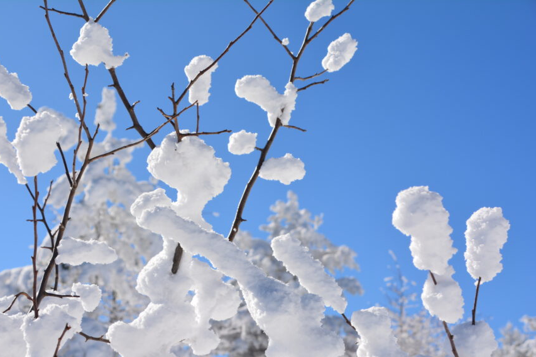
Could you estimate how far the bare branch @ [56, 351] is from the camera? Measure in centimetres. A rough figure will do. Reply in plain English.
The bare branch @ [56, 351] lies at roughly 69 cm from the camera.

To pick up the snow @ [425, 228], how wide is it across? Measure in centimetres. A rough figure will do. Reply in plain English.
The span of the snow @ [425, 228] from edge to edge is 5 cm.

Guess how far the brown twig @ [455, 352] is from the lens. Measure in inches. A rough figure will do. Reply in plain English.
The estimated depth of the brown twig @ [455, 352] from the camera is 26 in.

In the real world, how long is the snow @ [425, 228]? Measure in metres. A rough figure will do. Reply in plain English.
The estimate for the length of the snow @ [425, 228] is 0.11 m.

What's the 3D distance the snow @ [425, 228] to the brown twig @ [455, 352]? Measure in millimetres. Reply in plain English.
distance from the snow @ [425, 228] to the brown twig @ [455, 352] is roughly 154 mm

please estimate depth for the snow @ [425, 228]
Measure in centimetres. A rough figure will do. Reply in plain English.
Relative to the camera, the snow @ [425, 228] sits at a depth of 66 cm.

